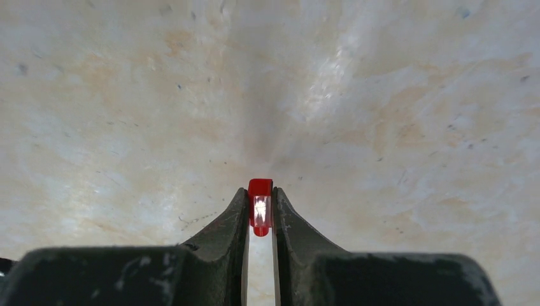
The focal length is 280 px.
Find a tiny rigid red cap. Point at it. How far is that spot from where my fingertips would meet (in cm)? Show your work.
Where the fingertips would meet: at (262, 193), depth ~ 14.9 cm
Tiny rigid red cap: at (259, 189), depth ~ 13.6 cm
Forward = object depth - fingertip depth = 13.6 - 14.9 = -1.3 cm
Right of the fingertips ~ -0.1 cm
Down from the fingertips ~ -0.3 cm
Straight-line distance = sqrt(forward**2 + right**2 + down**2) = sqrt((-1.3)**2 + (-0.1)**2 + (-0.3)**2) = 1.3 cm
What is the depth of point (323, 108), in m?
0.153
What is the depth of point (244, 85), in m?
0.147
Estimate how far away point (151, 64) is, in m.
0.141
